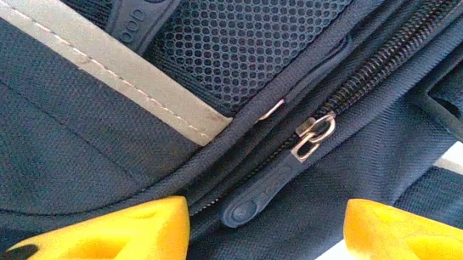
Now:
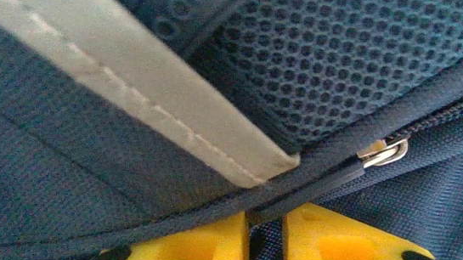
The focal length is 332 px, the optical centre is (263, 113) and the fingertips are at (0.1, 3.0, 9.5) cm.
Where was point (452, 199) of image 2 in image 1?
[381, 150]
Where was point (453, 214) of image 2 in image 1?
[384, 161]
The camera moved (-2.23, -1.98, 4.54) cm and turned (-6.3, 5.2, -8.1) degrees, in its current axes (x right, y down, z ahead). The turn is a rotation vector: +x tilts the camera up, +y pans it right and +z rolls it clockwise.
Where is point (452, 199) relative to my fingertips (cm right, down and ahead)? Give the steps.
In image 1: (381, 150)
Lens distortion: small
Without the rotation = (381, 150) rotated by (6.3, -5.2, 8.1) degrees = (344, 127)
Shift in x = 344 − 452 = -108 px
Pixels from centre = 344 − 263 = 81 px
Depth = (focal length × move right − pixels from centre × move ahead) / shift = (332 × (-2.23) − 81 × 4.54) / (-108) = (-740.36 − 367.74) / (-108) = -1108.1 / (-108) = 10.3 cm
Right of the camera = (x − centre x) × depth / focal length = (452 − 263) × 10.3 / 332 = 5.9 cm
Down from the camera = (y − centre y) × depth / focal length = (199 − 113) × 10.3 / 332 = 2.7 cm
From the fingertips = (right, down, depth) − fingertips = (5.9, 2.7, 10.3) − (0.1, 3.0, 9.5) = (5.8, -0.3, 0.8) cm
Would closing now pinch that exact spot? no
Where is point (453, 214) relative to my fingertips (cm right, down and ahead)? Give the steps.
In image 1: (384, 161)
Lens distortion: small
Without the rotation = (384, 161) rotated by (6.3, -5.2, 8.1) degrees = (345, 137)
Shift in x = 345 − 453 = -108 px
Pixels from centre = 345 − 263 = 82 px
Depth = (focal length × move right − pixels from centre × move ahead) / shift = (332 × (-2.23) − 82 × 4.54) / (-108) = (-740.36 − 372.28) / (-108) = -1112.64 / (-108) = 10.3 cm
Right of the camera = (x − centre x) × depth / focal length = (453 − 263) × 10.3 / 332 = 5.9 cm
Down from the camera = (y − centre y) × depth / focal length = (214 − 113) × 10.3 / 332 = 3.1 cm
From the fingertips = (right, down, depth) − fingertips = (5.9, 3.1, 10.3) − (0.1, 3.0, 9.5) = (5.8, 0.1, 0.8) cm
Would closing now pinch that exact spot? no
